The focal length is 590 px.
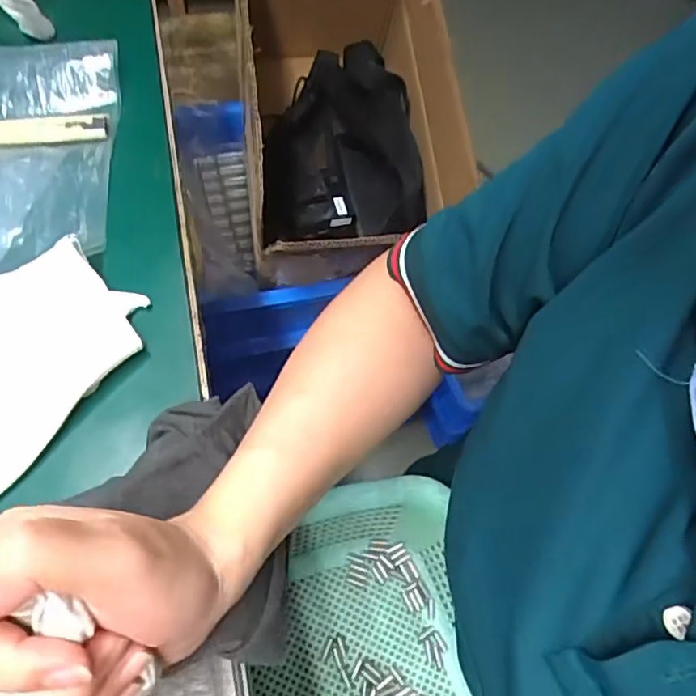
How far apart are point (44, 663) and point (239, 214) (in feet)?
1.850

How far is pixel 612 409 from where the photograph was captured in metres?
0.210

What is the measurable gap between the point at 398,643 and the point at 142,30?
0.462 m

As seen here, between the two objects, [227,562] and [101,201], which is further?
[101,201]

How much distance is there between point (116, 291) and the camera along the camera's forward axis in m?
0.332

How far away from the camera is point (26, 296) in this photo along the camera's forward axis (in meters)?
0.311

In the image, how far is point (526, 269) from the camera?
255 mm

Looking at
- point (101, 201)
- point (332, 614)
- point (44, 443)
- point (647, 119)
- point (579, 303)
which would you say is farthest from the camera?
point (332, 614)

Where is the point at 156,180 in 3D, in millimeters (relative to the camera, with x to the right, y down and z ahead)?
(-120, -105, 367)

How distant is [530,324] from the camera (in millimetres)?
257

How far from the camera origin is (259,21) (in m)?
0.647

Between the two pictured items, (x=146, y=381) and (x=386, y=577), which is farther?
(x=386, y=577)

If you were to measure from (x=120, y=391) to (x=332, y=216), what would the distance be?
0.380 metres

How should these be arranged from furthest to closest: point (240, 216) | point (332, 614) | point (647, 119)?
1. point (240, 216)
2. point (332, 614)
3. point (647, 119)

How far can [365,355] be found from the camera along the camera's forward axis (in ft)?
1.002

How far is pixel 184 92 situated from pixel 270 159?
0.592 metres

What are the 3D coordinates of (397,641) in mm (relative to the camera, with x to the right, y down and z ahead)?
(33, 197, 394)

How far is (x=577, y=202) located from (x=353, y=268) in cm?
38.5

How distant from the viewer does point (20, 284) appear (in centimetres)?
31.1

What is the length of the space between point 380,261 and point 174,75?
3.174ft

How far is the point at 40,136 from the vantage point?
1.229 feet

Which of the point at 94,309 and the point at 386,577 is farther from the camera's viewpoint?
the point at 386,577

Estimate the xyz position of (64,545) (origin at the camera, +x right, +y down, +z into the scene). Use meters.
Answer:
(-0.081, 0.056, 0.167)
